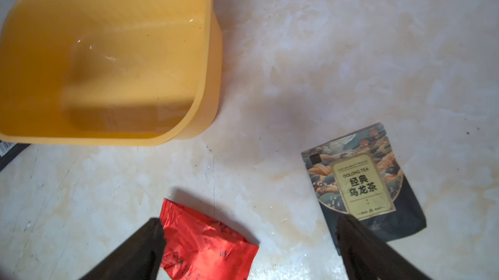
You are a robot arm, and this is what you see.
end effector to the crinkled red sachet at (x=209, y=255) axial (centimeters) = 4.5
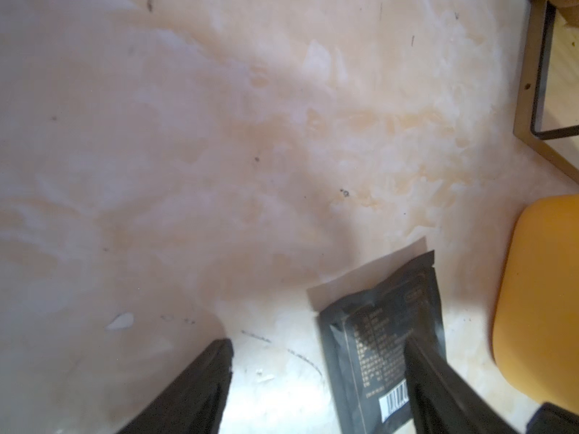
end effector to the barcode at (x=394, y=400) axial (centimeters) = 1.5
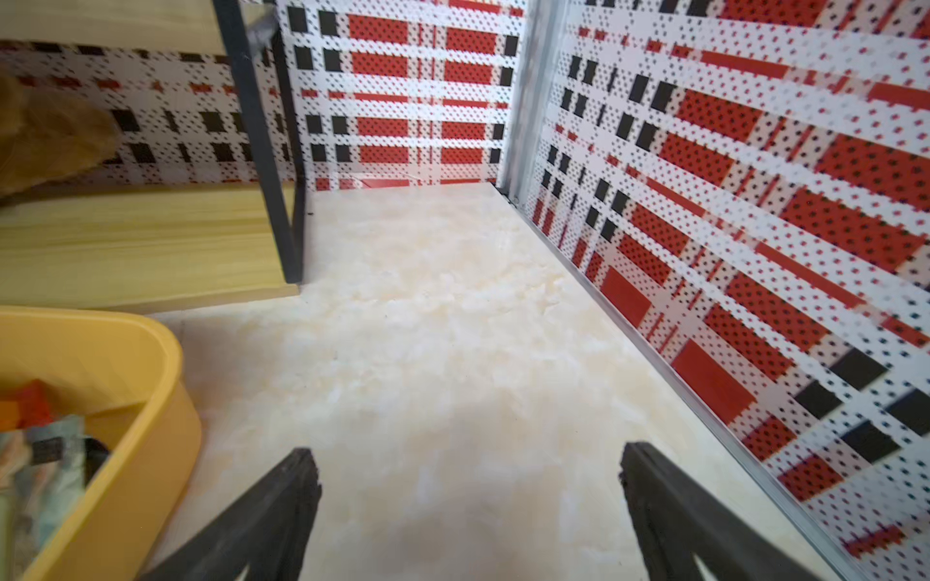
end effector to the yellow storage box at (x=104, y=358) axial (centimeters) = 8.7
